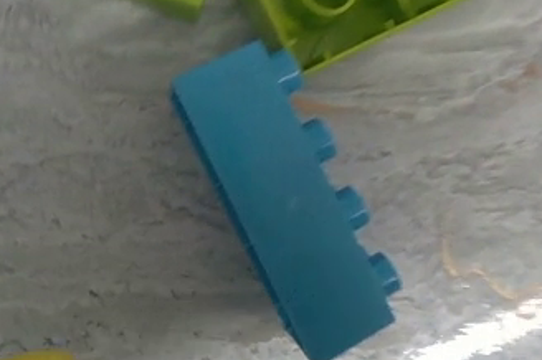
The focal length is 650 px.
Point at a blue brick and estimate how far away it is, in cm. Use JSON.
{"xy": [296, 225], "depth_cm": 12.7}
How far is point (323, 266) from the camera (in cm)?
12.8
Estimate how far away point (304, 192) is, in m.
0.128
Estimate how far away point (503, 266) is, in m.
0.172
